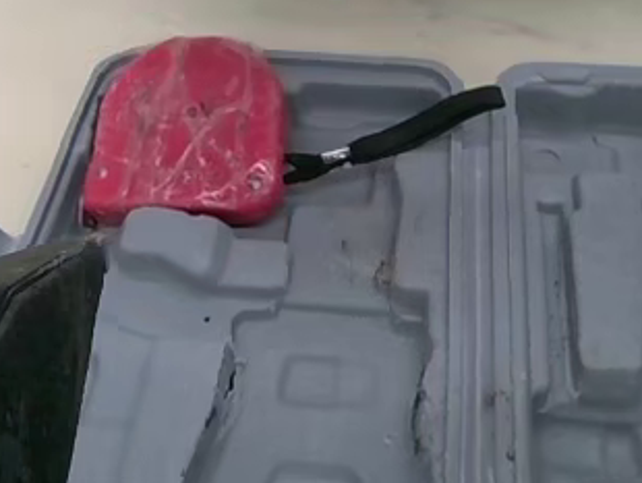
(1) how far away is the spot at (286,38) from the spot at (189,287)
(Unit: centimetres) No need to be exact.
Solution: About 12 centimetres.
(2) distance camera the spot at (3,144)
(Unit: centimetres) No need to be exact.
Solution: The camera is 28 centimetres from the spot at (3,144).
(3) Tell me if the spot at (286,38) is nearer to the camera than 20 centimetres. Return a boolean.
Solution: False
